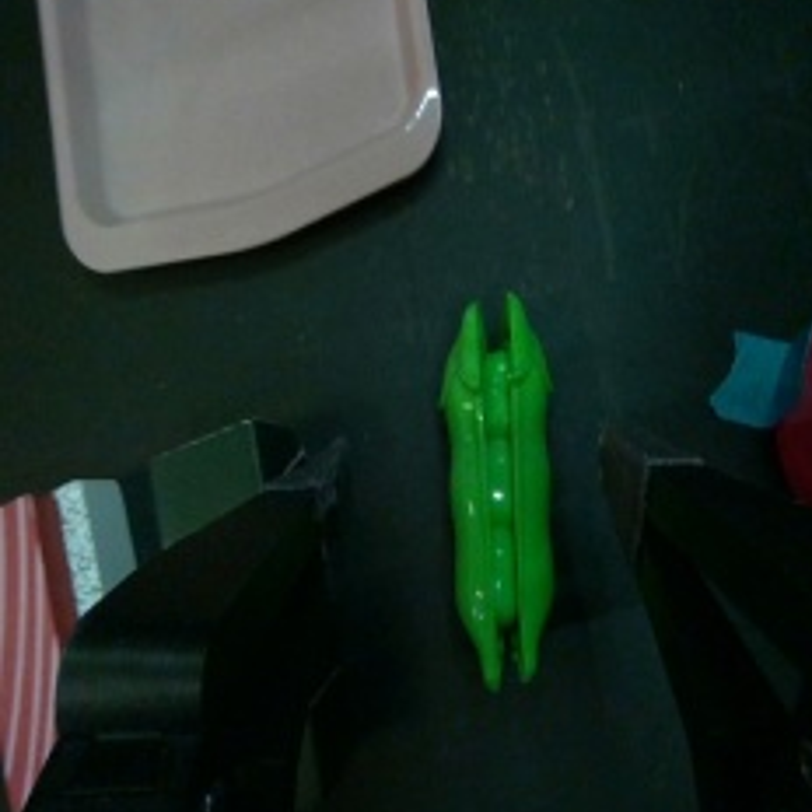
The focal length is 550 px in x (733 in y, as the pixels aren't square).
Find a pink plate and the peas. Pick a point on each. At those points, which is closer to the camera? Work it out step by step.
Pink plate: pixel (211, 89), depth ≈ 22.1 cm
Peas: pixel (498, 509), depth ≈ 17.2 cm
Depths: 17.2 < 22.1
Closer: peas
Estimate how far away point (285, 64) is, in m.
0.220
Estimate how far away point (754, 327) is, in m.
0.202
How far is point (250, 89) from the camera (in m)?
0.220
